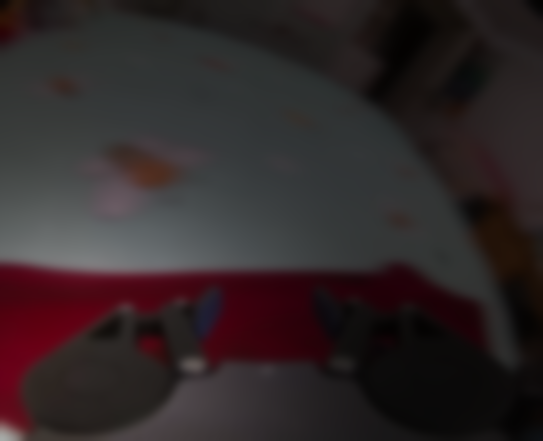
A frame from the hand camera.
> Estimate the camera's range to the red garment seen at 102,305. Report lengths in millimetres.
175 millimetres.
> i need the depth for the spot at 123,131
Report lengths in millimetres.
319 millimetres.
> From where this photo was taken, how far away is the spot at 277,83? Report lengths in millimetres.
779 millimetres.
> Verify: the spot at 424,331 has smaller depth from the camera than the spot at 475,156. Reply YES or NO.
YES.
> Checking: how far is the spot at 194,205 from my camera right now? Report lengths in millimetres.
301 millimetres.
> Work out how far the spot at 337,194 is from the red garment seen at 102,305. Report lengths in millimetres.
428 millimetres.
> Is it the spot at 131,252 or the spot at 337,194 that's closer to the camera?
The spot at 131,252.
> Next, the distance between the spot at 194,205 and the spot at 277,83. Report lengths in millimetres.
691 millimetres.
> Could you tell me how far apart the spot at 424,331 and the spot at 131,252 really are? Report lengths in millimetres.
246 millimetres.
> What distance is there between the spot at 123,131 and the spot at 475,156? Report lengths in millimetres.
1938 millimetres.
